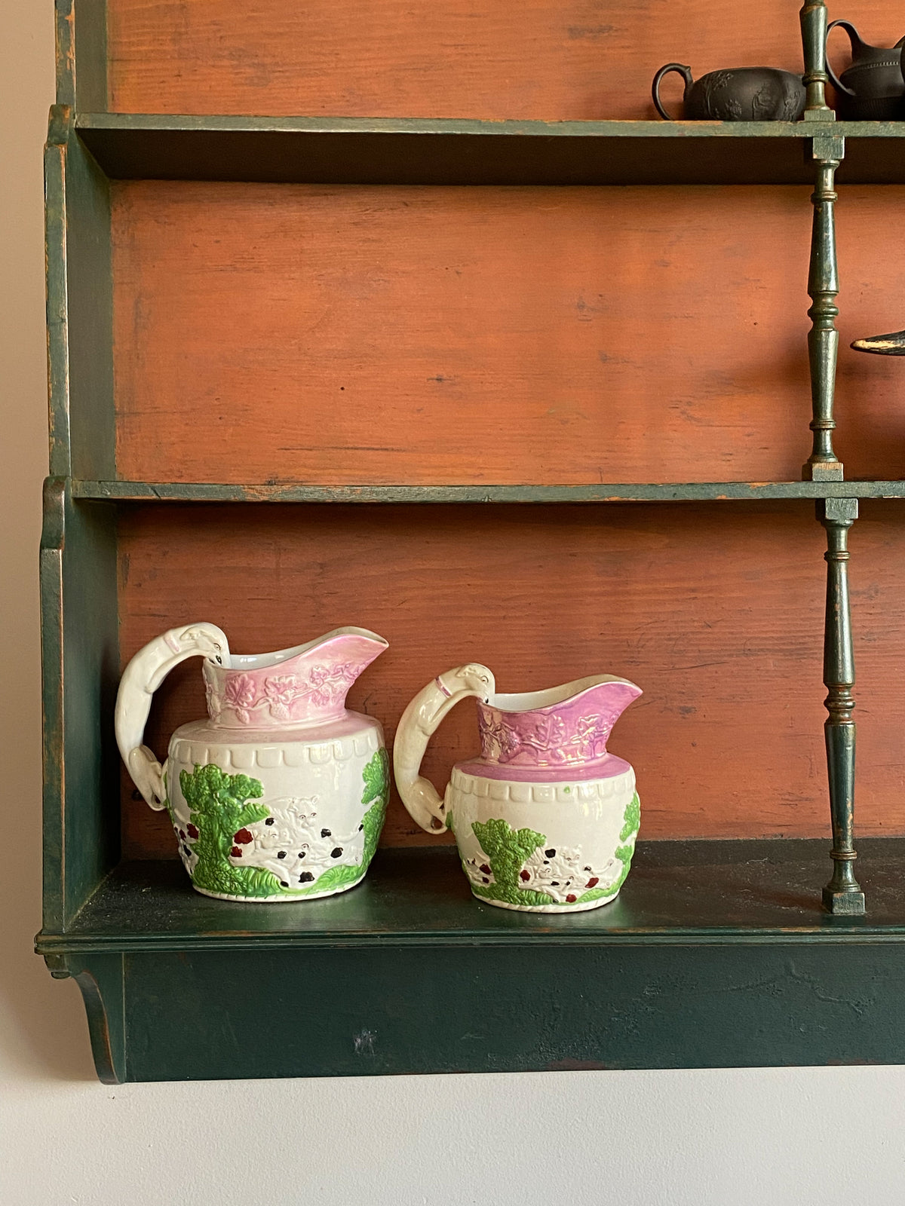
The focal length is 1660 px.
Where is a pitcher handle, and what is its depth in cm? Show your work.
Position in the image: (144, 691)
Opposite edges: (130, 773), (185, 626)
Size in pixels = sqrt((185 - 130)^2 + (773 - 626)^2) = 157 px
Actual size: about 9.9 cm
Distance = focal length * actual size / size in pixels = 1660 * 9.9 / 157 = 104.7 cm
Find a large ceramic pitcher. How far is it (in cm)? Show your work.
Position in the image: (263, 763)
Opposite edges: (184, 626), (338, 892)
Size in pixels = sqrt((338 - 184)^2 + (892 - 626)^2) = 307 px
Actual size: about 19.1 cm
Distance = focal length * actual size / size in pixels = 1660 * 19.1 / 307 = 103.3 cm
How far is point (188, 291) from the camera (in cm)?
112.4
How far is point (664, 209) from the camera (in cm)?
113.7
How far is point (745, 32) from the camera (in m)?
1.127
